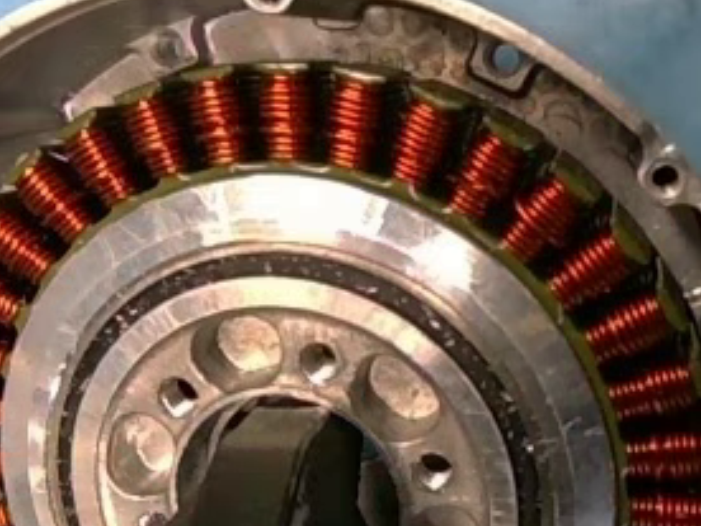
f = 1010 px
* **pixel (57,130)–the motor housing at (267,130) distance:** 2.6 centimeters
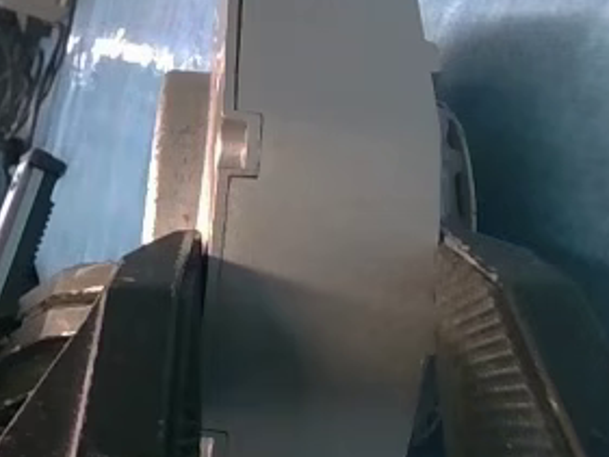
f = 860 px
* **pixel (590,414)–pixel (473,222) distance:** 4.8 centimeters
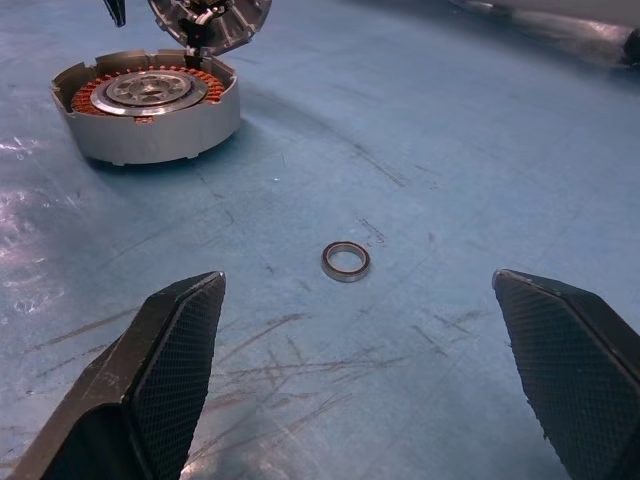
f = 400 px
* **pixel (565,257)–pixel (432,457) distance:** 11.8 centimeters
